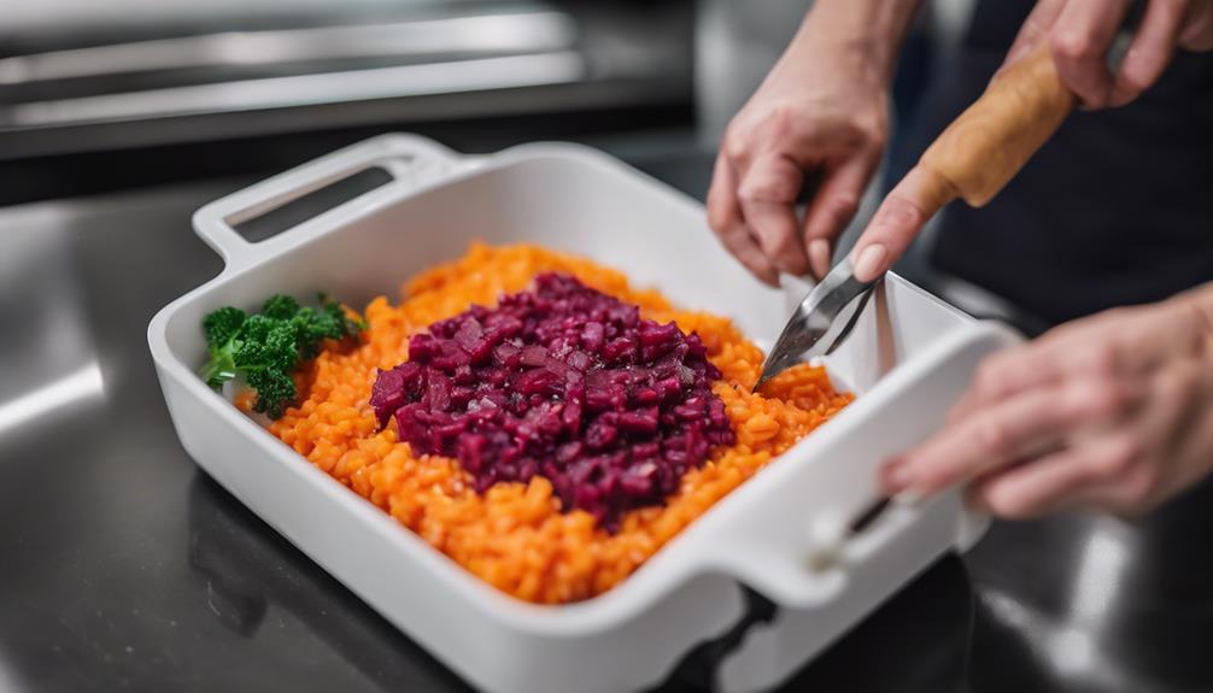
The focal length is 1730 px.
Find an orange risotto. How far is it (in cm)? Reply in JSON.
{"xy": [533, 510], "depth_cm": 52.7}
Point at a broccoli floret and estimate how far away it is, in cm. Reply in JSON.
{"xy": [270, 345], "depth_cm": 59.9}
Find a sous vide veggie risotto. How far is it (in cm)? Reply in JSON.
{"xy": [525, 413], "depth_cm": 57.1}
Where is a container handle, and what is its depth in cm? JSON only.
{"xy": [314, 178], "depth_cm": 66.5}
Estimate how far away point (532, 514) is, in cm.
52.7
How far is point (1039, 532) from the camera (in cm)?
59.0
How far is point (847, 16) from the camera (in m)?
0.671
